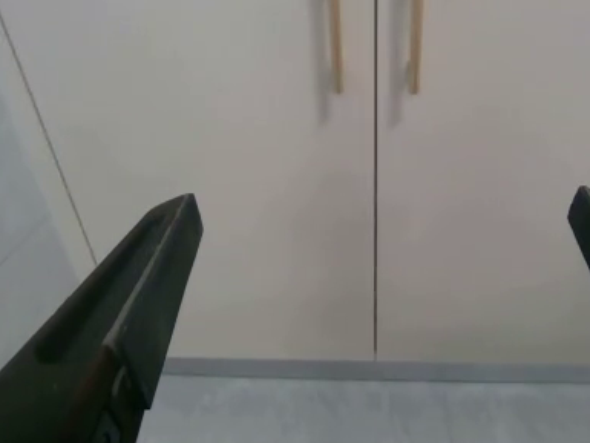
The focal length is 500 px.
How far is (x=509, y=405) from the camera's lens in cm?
80.0

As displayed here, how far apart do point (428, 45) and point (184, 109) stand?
281 mm

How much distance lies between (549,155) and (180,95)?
431mm

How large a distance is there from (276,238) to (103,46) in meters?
0.299

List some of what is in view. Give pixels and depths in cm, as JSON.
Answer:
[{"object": "grey floor", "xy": [367, 423], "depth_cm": 80.5}]

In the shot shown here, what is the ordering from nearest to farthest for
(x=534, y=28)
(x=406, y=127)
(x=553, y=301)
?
(x=534, y=28) → (x=406, y=127) → (x=553, y=301)

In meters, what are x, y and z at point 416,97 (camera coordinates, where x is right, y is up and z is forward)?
(0.135, 0.138, 0.543)

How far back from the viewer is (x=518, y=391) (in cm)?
81.4

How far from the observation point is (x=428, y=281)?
26.97 inches

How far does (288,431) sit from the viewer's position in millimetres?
810

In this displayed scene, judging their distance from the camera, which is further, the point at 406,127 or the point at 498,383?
the point at 498,383

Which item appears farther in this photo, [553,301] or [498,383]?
[498,383]

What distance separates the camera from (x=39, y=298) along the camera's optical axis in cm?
67.3

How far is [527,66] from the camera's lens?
0.507 meters

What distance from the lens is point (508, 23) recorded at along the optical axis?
1.599ft

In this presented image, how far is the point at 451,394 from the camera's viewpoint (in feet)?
2.711

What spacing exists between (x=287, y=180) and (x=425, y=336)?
1.087ft

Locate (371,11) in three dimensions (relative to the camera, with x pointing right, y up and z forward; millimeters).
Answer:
(79, 213, 502)
